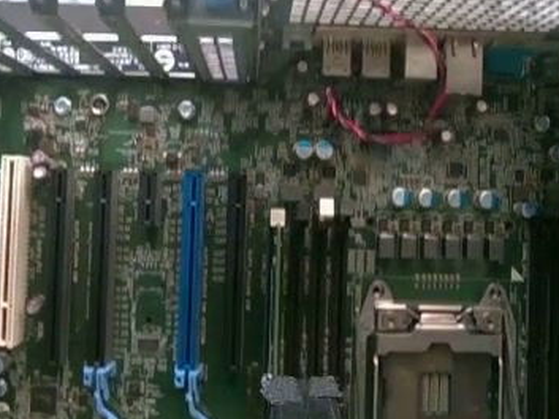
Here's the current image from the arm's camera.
- Which is farther out, the spot at pixel (238, 86) or the spot at pixel (352, 18)?
- the spot at pixel (238, 86)
- Depth reading at the spot at pixel (236, 244)? (Unit: inches)
- approximately 11.5in
- Tell me how far into the scene the spot at pixel (396, 343) sits, measured from the camera. (Unit: inches)
- approximately 11.6in
- What's the depth to the spot at pixel (441, 56)? (Unit: inches)
- approximately 10.7in
